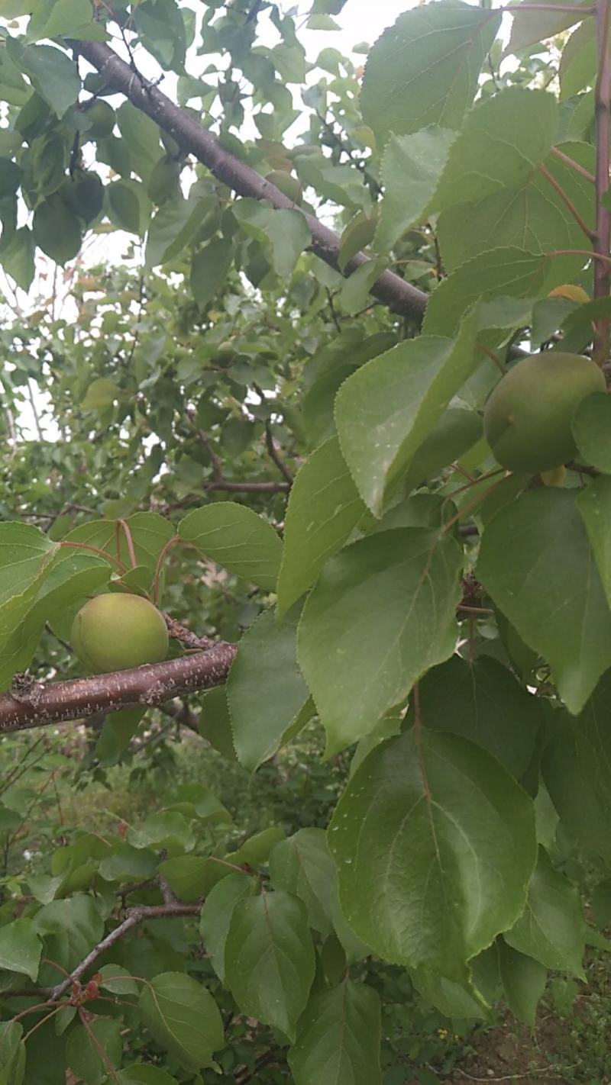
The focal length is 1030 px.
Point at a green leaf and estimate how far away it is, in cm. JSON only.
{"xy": [433, 851], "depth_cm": 28.3}
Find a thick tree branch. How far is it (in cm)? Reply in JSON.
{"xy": [237, 169], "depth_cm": 69.2}
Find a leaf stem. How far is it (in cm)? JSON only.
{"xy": [567, 202], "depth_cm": 31.3}
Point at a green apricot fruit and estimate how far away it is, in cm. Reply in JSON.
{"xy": [118, 632], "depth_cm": 41.8}
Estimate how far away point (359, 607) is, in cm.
28.9
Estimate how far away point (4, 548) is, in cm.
37.6
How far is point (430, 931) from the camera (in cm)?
27.6
